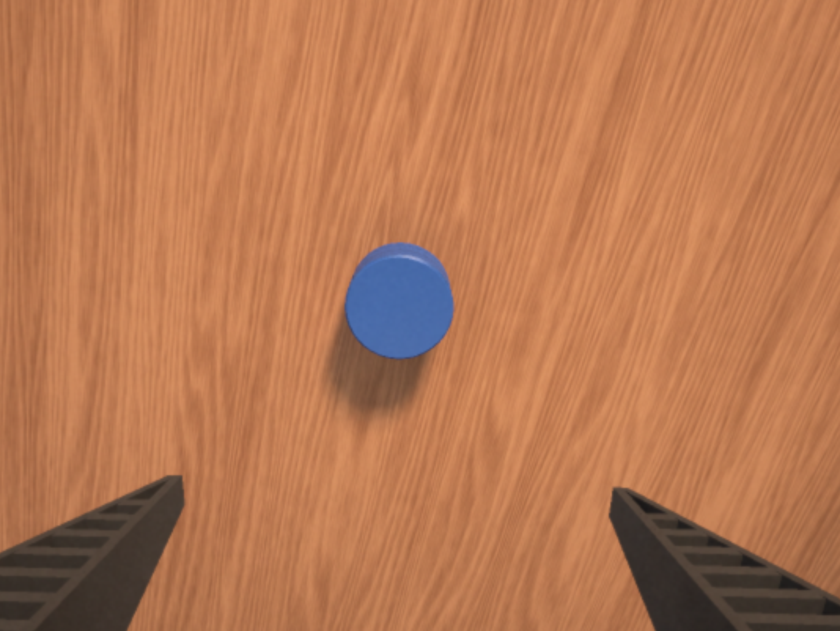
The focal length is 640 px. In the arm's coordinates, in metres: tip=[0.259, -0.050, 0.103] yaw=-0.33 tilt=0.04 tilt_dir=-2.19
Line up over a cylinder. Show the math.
Cylinder: at (398, 301)
Going straight down, the gripper lands at: (402, 357)
Gap right in the picture ≈ -0.001 m
Gap up in the picture ≈ 0.028 m
Picture right, in the arm's axes = (cos(yaw), sin(yaw)) = (cos(-0.33), sin(-0.33)) = (0.946, -0.324)
Picture up, in the arm's axes = (-sin(yaw), cos(yaw)) = (0.324, 0.946)
Move = gap right · picture right + gap up · picture up = -0.001 · (0.946, -0.324) + 0.028 · (0.324, 0.946) = (0.008, 0.027) m
Target = tip + move = (0.259, -0.050) + (0.008, 0.027) = (0.267, -0.023) m
Length of the move = √(0.008² + 0.027²) = 0.028 m
Lined up before the move (within 0.02 m)? 0.028 ≥ 0.02, so no
